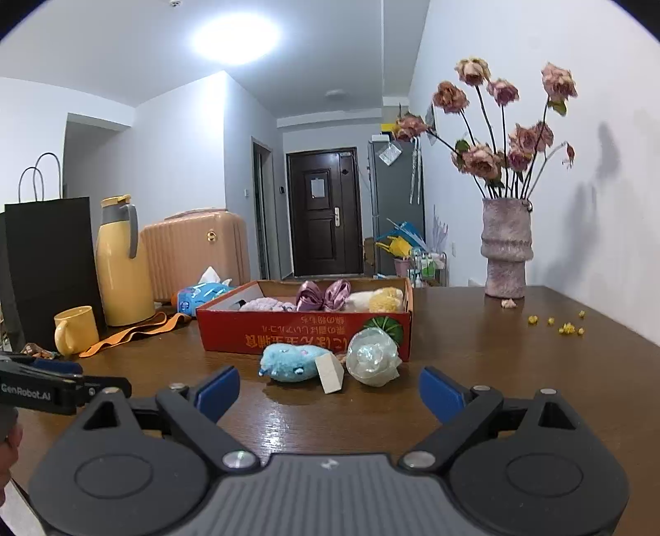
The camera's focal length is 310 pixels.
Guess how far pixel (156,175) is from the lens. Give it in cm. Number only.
284.2

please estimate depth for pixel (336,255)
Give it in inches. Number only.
199.6

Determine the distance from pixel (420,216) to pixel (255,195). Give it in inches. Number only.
84.5

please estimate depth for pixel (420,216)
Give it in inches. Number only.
121.4

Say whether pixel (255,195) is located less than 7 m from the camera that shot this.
yep

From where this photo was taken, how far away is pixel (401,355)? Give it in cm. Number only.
40.3

